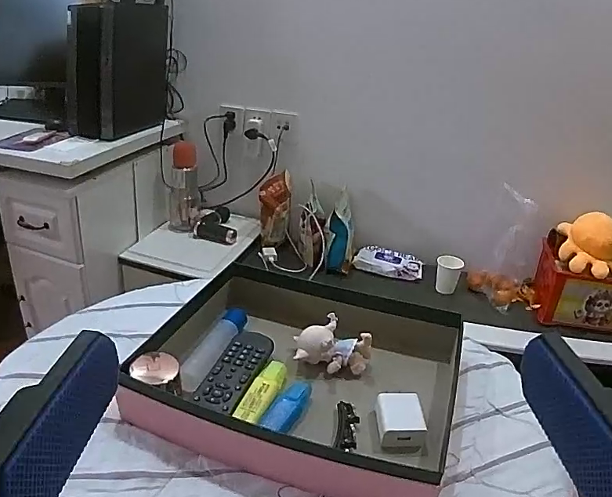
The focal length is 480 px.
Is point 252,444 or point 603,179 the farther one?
point 603,179

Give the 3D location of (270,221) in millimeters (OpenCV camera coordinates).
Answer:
(-101, -77, 1381)

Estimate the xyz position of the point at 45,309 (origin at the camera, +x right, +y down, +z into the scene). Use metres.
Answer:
(-0.724, 0.183, 1.202)

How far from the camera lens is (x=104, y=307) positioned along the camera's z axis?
549mm

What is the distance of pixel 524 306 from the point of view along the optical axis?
1209 mm

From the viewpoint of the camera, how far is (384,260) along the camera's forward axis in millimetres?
1350

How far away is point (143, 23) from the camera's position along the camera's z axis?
1159 millimetres

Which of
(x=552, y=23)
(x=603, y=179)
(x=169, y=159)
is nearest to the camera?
(x=552, y=23)

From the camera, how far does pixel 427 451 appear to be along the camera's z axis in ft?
1.288

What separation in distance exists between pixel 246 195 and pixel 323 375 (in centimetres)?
104.6

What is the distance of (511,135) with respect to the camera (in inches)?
46.74

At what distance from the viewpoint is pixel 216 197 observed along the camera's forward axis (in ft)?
4.917

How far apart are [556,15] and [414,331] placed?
3.314 ft

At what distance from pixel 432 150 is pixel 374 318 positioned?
0.852 metres

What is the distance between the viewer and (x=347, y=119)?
1.304 metres

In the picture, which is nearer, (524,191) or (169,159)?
(524,191)

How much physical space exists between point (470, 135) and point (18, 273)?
1.298m

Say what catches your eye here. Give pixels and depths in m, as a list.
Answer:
- orange plush octopus (592, 240): 1.054 m
- paper cup (449, 273): 1.235 m
- tray (279, 455): 0.346 m
- small pig doll (334, 343): 0.496 m
- white charger (402, 422): 0.398 m
- blue cap (235, 317): 0.527 m
